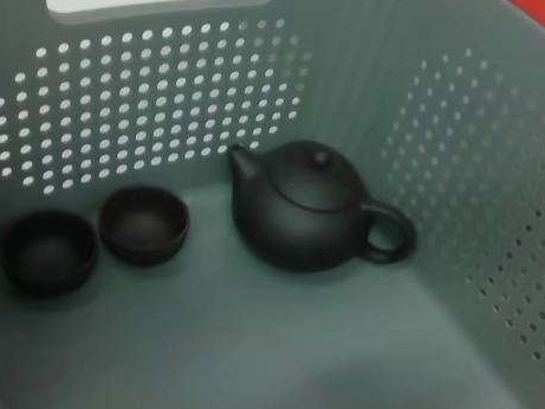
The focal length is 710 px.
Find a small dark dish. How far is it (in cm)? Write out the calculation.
Position in the image: (144, 221)
Opposite edges: (99, 225), (188, 225)
Apparent span = 188 - 99 = 89 px
Actual span ~ 4.7 cm
Depth = focal length * actual span / apparent span = 710 * 4.7 / 89 = 37.5 cm
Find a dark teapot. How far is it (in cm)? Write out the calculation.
Position in the image: (305, 211)
Opposite edges: (232, 211), (376, 200)
Apparent span = sqrt((376 - 232)**2 + (211 - 200)**2) = 144 px
Actual span ~ 8.1 cm
Depth = focal length * actual span / apparent span = 710 * 8.1 / 144 = 39.9 cm
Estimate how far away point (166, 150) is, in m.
0.40
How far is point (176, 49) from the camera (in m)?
0.35
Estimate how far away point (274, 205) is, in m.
0.38
